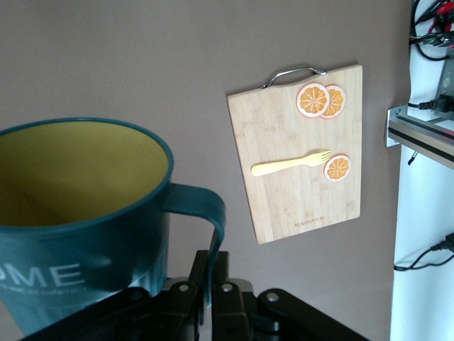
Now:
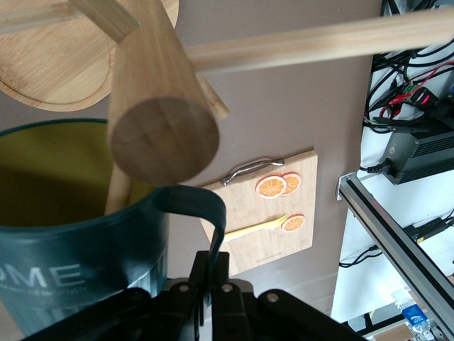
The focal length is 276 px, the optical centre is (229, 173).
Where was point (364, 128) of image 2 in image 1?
[412, 49]
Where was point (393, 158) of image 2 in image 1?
[448, 91]
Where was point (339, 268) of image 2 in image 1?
[394, 274]
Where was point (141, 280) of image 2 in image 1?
moved
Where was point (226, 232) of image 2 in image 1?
[262, 162]
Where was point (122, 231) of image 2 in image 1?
on the gripper
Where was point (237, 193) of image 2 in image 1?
[276, 103]
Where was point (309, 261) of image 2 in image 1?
[357, 249]
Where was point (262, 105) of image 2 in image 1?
out of view
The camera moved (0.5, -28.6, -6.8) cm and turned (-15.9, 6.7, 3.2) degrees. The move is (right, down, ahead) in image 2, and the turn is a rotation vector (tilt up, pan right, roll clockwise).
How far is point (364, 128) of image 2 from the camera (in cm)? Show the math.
Match in image 1: (412, 49)
Lens distortion: small
Without the rotation = (412, 49) rotated by (15.9, -6.7, -3.2) degrees = (387, -56)
Disparity in y = -56 - 128 = -184 px
Pixels from centre = -56 - 173 = -229 px
Depth = (focal length * move down - pixels from centre * move ahead) / disparity = (276 * (-28.6) - (-229) * (-6.8)) / (-184) = (-7893.6 - 1557.2) / (-184) = -9450.8 / (-184) = 51.4 cm
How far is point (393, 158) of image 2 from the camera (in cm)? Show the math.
Match in image 1: (448, 91)
Lens distortion: small
Without the rotation = (448, 91) rotated by (15.9, -6.7, -3.2) degrees = (417, -3)
Disparity in y = -3 - 158 = -161 px
Pixels from centre = -3 - 173 = -176 px
Depth = (focal length * move down - pixels from centre * move ahead) / disparity = (276 * (-28.6) - (-176) * (-6.8)) / (-161) = (-7893.6 - 1196.8) / (-161) = -9090.4 / (-161) = 56.5 cm
